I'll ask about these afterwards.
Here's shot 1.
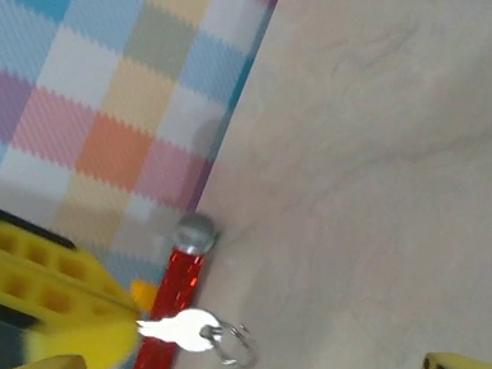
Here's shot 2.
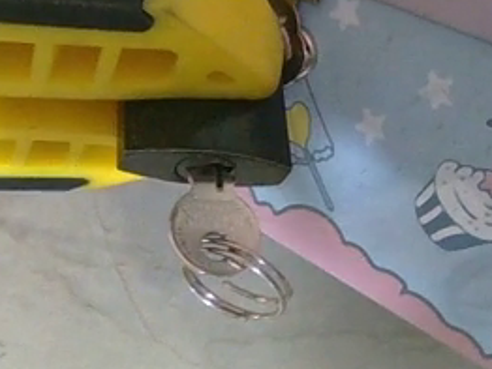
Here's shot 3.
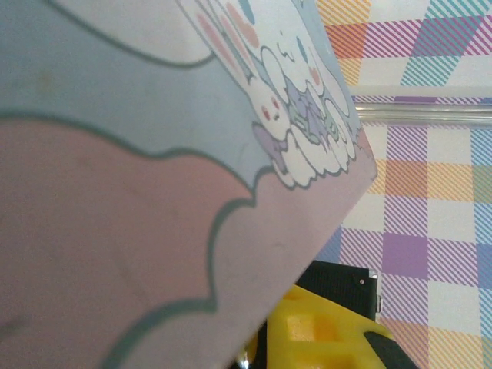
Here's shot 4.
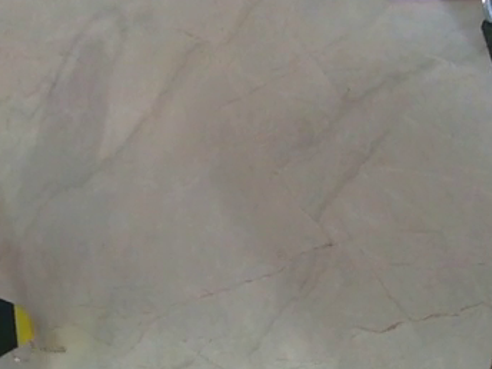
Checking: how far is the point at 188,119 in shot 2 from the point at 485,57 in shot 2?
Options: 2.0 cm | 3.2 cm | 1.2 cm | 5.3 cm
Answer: 5.3 cm
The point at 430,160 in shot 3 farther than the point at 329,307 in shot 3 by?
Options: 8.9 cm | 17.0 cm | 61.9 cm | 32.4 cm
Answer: 61.9 cm
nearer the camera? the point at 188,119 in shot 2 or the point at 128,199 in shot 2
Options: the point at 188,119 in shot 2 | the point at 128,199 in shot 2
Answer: the point at 188,119 in shot 2
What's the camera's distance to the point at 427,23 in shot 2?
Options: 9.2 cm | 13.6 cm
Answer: 13.6 cm
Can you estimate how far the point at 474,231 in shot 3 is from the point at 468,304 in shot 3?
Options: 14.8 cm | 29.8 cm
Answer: 14.8 cm
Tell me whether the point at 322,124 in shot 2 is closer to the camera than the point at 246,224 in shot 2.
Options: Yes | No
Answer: No
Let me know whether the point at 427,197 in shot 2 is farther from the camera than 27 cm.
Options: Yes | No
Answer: No
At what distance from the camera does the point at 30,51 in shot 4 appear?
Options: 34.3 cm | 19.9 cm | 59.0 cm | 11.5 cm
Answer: 59.0 cm
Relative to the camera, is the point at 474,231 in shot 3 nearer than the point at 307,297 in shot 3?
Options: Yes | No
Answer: No
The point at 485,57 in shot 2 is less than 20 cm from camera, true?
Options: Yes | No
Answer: Yes
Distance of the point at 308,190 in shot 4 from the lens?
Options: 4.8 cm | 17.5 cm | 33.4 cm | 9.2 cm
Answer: 33.4 cm
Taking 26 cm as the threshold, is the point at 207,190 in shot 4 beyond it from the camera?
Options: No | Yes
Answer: Yes
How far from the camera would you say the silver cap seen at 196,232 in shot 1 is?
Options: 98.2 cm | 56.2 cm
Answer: 56.2 cm
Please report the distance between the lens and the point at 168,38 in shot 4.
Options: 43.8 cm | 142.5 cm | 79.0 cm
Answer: 43.8 cm
